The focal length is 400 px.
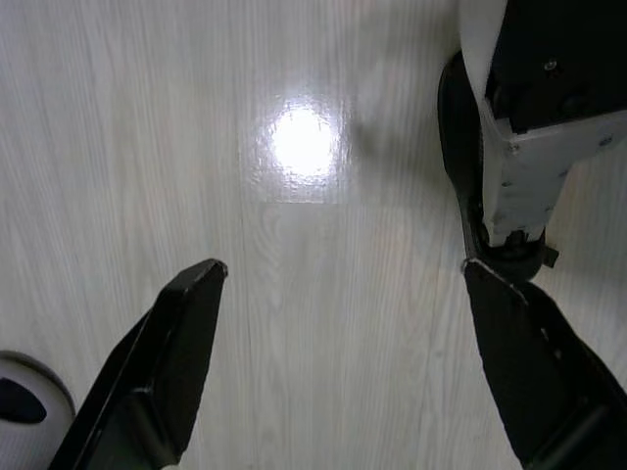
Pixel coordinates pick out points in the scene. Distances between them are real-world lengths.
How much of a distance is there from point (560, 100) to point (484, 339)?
9.1 cm

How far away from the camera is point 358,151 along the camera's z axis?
0.332 metres

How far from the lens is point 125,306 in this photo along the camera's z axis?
395 millimetres

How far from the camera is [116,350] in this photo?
7.1 cm

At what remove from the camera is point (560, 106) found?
0.136m

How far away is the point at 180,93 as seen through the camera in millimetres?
326

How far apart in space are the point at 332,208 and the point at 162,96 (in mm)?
170

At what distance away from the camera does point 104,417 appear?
60 mm

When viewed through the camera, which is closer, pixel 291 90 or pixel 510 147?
pixel 510 147

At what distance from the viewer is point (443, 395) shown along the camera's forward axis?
0.383m

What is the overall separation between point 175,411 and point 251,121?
0.290 m

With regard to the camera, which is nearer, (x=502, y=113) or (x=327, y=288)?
(x=502, y=113)

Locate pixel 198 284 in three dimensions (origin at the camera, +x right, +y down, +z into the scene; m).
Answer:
(-0.025, 0.011, 0.085)

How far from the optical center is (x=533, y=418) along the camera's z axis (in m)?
0.075

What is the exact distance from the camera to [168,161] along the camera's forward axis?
347 mm

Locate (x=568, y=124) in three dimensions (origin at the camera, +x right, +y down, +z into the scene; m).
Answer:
(0.090, -0.039, 0.142)

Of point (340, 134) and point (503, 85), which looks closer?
point (503, 85)

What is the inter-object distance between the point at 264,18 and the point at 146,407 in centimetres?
30.5

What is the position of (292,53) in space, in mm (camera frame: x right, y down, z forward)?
(-19, -140, 309)

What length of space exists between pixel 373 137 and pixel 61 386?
41.9 centimetres

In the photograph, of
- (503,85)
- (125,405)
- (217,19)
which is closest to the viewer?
(125,405)

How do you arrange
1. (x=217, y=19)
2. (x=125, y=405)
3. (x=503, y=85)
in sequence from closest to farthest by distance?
(x=125, y=405) < (x=503, y=85) < (x=217, y=19)
